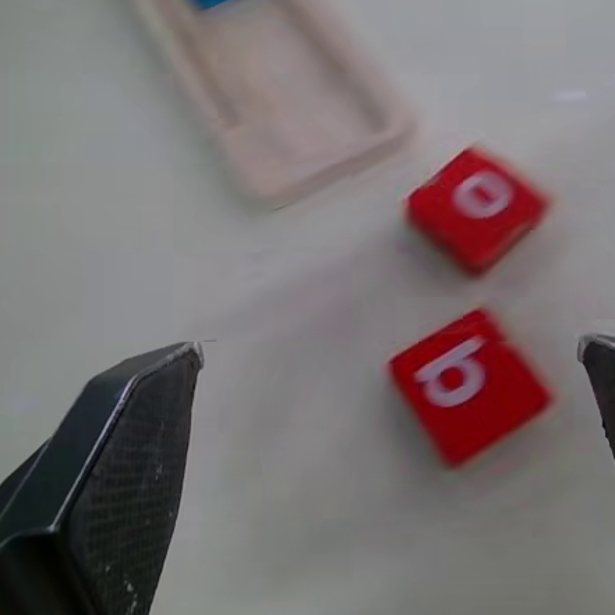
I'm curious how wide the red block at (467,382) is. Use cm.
about 2.9 centimetres
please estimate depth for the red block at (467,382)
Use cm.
about 13.4 centimetres
